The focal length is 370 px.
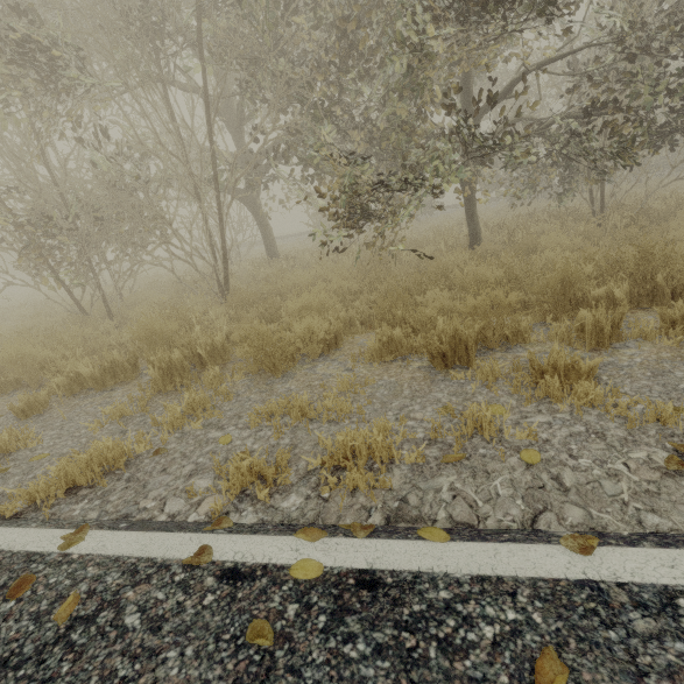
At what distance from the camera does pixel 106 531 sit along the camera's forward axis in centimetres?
198

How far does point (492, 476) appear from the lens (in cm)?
210

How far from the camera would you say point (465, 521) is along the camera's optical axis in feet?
5.91

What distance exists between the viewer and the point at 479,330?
3.68 metres

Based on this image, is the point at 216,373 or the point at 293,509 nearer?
the point at 293,509

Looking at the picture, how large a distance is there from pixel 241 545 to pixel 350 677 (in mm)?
784

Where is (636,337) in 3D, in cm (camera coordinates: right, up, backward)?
(270, 4, -347)

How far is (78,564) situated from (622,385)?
3591 mm

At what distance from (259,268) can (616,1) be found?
9.52m

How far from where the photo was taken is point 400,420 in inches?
108

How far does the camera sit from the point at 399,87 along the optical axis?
639cm

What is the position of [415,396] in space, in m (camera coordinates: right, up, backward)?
(0.61, -0.47, -3.13)

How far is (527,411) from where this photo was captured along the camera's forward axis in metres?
2.66

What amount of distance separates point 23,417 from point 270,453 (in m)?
3.39

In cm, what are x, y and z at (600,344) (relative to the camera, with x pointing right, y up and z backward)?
(234, -3, -341)

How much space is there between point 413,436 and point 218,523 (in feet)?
4.43

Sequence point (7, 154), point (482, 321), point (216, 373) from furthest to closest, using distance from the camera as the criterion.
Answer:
point (7, 154)
point (216, 373)
point (482, 321)

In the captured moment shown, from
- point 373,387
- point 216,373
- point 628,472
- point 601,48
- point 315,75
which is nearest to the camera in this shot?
point 628,472

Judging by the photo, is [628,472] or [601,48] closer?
[628,472]

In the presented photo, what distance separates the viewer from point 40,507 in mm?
2485

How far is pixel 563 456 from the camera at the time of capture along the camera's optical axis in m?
2.18

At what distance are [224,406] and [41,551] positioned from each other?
1806 millimetres

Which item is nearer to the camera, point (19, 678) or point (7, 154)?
point (19, 678)
